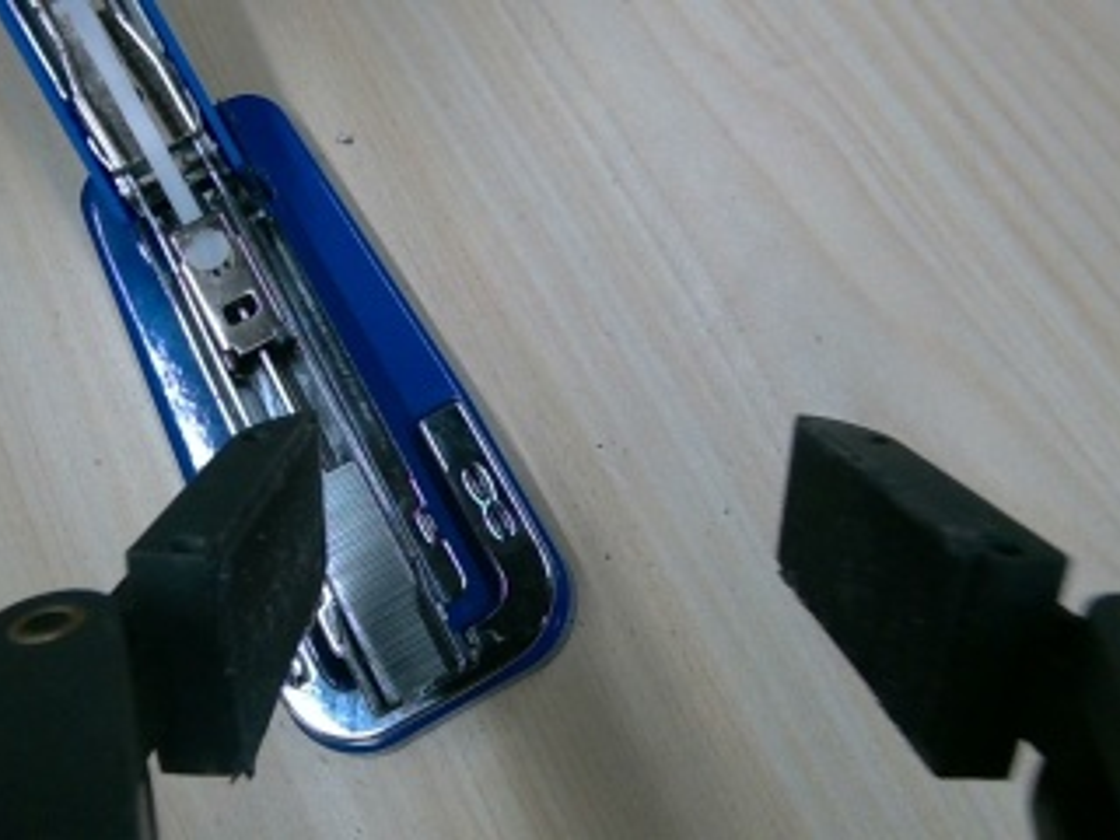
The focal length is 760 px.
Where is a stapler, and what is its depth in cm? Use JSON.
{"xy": [274, 327], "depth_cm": 13.5}
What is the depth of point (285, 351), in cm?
13.6
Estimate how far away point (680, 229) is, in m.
0.163
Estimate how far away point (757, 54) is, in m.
0.172
